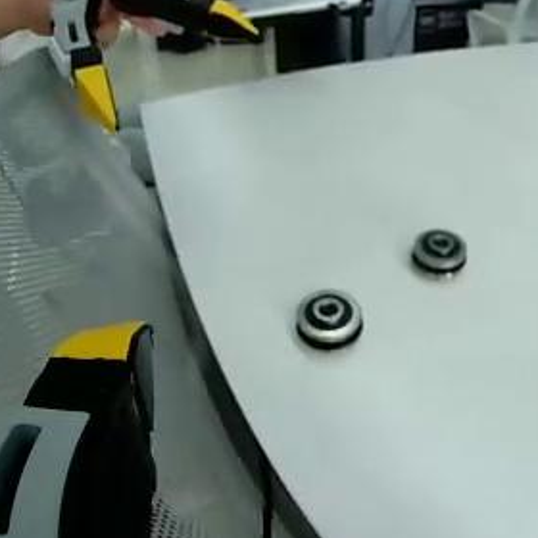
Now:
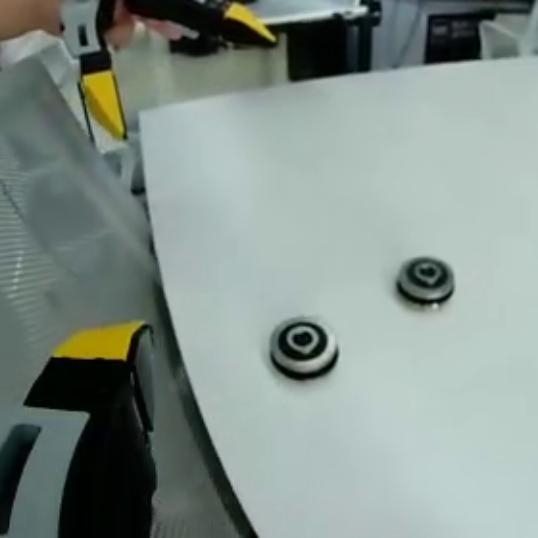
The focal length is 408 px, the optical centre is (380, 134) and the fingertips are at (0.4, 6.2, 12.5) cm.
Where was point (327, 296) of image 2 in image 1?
[345, 270]
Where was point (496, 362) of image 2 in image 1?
[510, 327]
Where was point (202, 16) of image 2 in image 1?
[188, 11]
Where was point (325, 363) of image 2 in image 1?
[350, 333]
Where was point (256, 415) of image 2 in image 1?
[284, 386]
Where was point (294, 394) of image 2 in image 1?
[321, 364]
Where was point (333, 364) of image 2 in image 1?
[358, 334]
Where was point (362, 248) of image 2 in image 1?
[374, 225]
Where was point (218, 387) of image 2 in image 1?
[244, 359]
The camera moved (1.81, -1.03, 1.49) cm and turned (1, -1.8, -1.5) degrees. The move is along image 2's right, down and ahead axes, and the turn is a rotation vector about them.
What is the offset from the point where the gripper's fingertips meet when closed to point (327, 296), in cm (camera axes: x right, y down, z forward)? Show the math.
Match in image 1: (345, 270)
Lens distortion: small
With the camera's turn undone = (345, 270) rotated by (-1, 1.8, 1.5) degrees = (354, 277)
Shift in x = 354 - 327 = 27 px
Pixels from centre = 354 - 380 = -26 px
Depth = (focal length * move right - pixels from centre * move ahead) / shift = (408 * 1.81 - (-26) * 1.49) / 27 = (738.48 - (-38.74)) / 27 = 777.22 / 27 = 28.8 cm
Right of the camera ~ -4.0 cm
Down from the camera ~ 12.2 cm
Offset = (right, down, depth) - fingertips = (-4.0, 12.2, 28.8) - (0.4, 6.2, 12.5) = (-4.4, 6.0, 16.3) cm
Is that point where the fingertips would close? no
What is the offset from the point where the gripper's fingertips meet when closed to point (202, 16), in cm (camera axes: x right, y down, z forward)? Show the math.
Match in image 1: (188, 11)
Lens distortion: too large to triangulate
Depth by eye ~ 27.7 cm
Right of the camera ~ -13.4 cm
Down from the camera ~ -8.9 cm
Offset = (right, down, depth) - fingertips = (-13.4, -8.9, 27.7) - (0.4, 6.2, 12.5) = (-13.8, -15.1, 15.2) cm
Is that point where the fingertips would close? no
